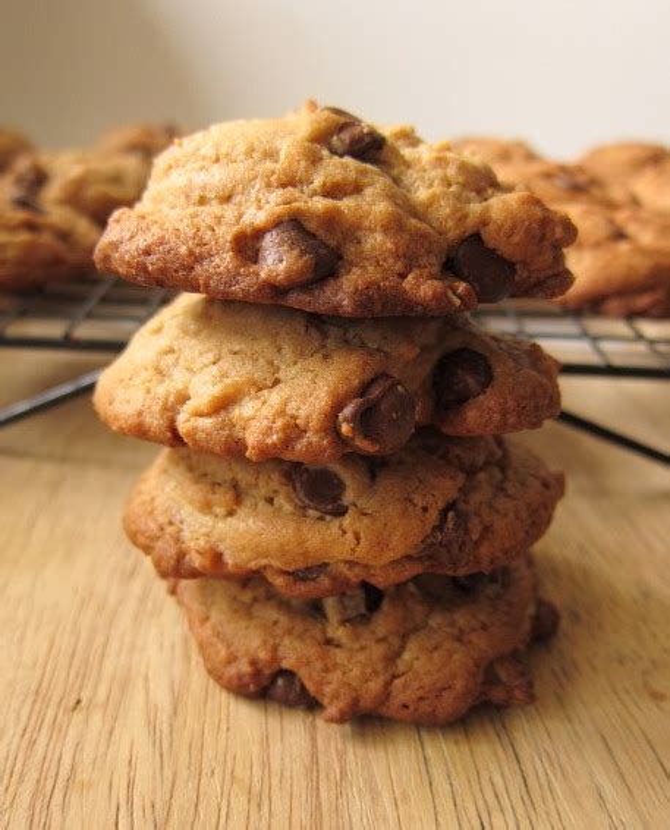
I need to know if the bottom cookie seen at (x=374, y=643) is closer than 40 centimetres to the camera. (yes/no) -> yes
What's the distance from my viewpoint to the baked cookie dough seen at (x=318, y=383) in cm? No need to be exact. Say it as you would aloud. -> twenty centimetres
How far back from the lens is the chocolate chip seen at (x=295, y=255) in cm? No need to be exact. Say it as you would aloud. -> nineteen centimetres
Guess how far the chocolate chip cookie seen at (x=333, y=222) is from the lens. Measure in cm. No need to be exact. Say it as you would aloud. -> nineteen centimetres
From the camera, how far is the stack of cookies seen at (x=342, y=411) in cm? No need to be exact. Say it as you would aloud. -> nineteen centimetres
